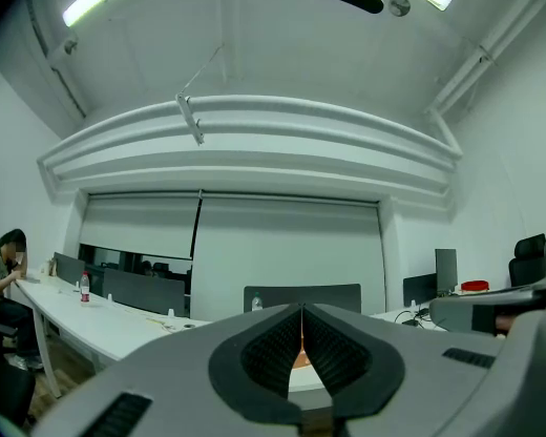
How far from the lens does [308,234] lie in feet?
4.591

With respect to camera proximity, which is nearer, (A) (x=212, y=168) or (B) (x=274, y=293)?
(B) (x=274, y=293)

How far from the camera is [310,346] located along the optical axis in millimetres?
89

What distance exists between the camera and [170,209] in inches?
59.61

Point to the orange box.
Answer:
(299, 359)

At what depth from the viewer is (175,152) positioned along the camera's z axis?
1.328 metres

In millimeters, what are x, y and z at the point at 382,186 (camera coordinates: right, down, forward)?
(1062, -328, 1320)

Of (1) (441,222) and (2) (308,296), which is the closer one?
(2) (308,296)

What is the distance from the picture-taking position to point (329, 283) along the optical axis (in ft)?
4.122

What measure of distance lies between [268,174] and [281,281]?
2.971ft

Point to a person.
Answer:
[2,265]

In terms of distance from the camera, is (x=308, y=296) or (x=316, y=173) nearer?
(x=308, y=296)

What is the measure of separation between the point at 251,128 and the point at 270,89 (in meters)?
1.088

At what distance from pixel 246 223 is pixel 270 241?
0.274 m

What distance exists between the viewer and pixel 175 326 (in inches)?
31.28

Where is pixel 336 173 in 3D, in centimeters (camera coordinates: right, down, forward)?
(59.0, -43.0, 139.7)

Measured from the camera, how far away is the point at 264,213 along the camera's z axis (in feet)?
4.829

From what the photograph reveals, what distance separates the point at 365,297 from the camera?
1.196 metres

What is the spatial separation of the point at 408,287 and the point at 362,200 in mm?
946
